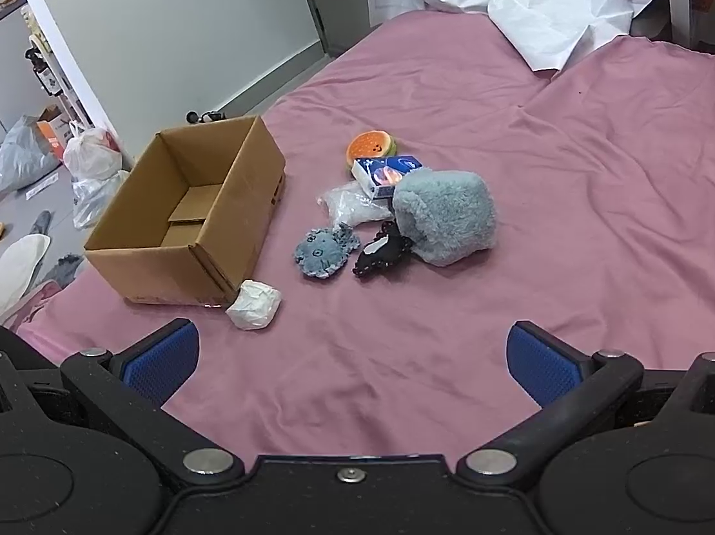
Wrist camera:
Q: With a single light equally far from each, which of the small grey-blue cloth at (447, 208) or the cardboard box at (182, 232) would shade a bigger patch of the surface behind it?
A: the cardboard box
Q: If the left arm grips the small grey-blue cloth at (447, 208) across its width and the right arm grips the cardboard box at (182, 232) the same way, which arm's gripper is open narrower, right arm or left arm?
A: left arm
